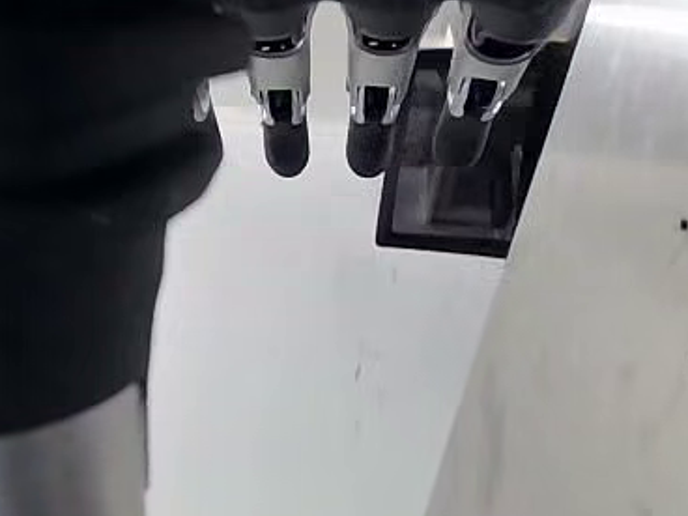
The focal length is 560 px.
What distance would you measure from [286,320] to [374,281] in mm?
135

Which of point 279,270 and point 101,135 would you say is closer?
point 101,135

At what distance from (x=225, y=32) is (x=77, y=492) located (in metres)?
0.057

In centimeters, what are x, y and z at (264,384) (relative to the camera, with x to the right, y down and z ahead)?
(-10.4, 16.5, 72.5)

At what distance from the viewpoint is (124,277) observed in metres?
0.061

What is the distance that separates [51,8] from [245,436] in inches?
27.68

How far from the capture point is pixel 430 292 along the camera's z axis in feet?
2.611

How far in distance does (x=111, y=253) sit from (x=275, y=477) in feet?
2.235

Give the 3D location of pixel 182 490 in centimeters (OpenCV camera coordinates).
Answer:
(-19.7, 28.4, 66.4)

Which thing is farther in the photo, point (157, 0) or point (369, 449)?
point (369, 449)

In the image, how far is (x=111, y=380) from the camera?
6.6 centimetres

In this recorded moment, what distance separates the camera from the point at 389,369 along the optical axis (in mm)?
749

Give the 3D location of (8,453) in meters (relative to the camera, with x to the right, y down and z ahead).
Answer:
(-0.039, 0.023, 0.061)

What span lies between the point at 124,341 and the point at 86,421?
0.011 m

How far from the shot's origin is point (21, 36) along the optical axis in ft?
0.149

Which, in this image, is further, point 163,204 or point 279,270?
point 279,270

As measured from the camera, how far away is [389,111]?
7.23 inches

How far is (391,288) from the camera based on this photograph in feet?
2.602

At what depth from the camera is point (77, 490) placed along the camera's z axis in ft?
0.218

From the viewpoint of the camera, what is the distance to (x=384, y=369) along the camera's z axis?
0.748 m

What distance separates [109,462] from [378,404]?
0.684m
